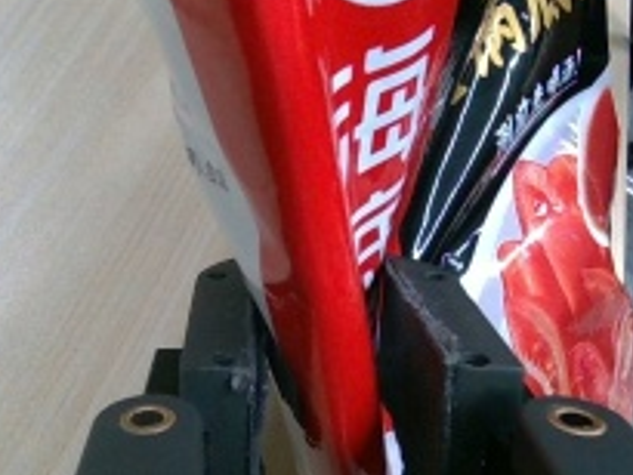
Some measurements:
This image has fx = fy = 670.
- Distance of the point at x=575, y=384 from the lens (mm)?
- 143 mm
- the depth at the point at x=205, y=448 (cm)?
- 6.7 cm
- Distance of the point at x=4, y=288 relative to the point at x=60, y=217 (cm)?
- 2.4 cm
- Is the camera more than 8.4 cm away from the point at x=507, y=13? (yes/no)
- Yes
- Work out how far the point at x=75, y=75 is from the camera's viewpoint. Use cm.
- 19.4 cm
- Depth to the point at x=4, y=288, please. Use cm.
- 15.4 cm
